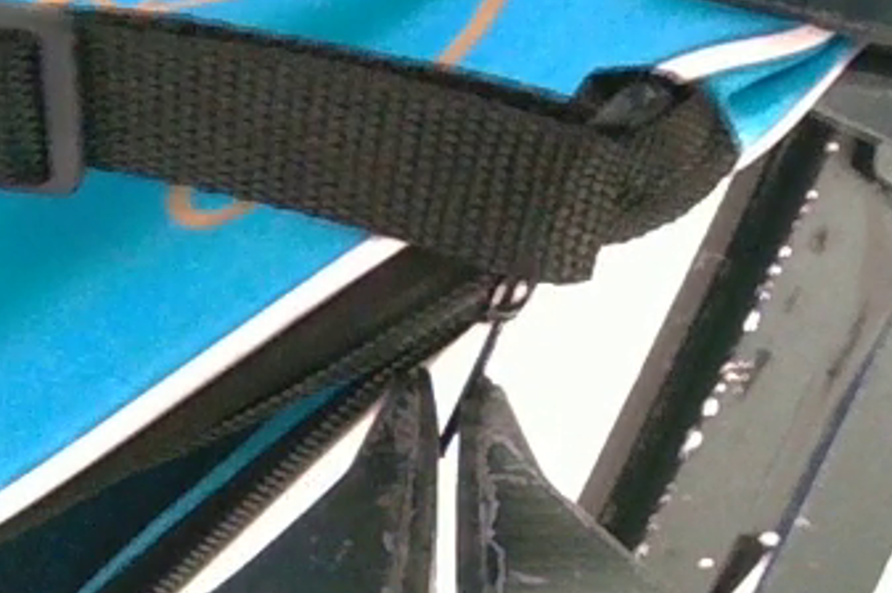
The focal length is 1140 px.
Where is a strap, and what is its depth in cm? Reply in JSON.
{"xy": [459, 162], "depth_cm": 12.8}
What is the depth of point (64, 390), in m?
0.140
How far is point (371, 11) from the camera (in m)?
0.172
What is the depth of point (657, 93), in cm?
13.5
